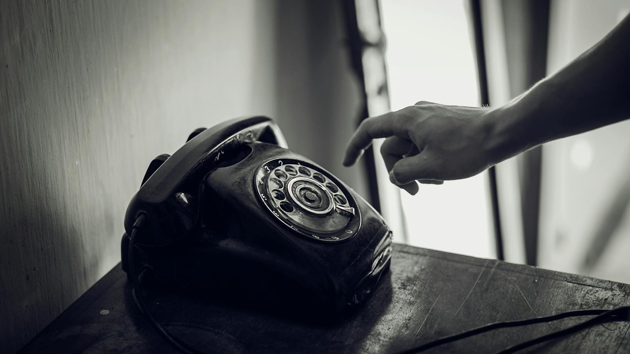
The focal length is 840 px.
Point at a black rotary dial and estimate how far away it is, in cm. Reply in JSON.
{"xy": [307, 199], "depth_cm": 69.0}
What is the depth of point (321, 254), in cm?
62.9
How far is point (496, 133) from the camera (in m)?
0.638
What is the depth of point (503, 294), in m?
0.670
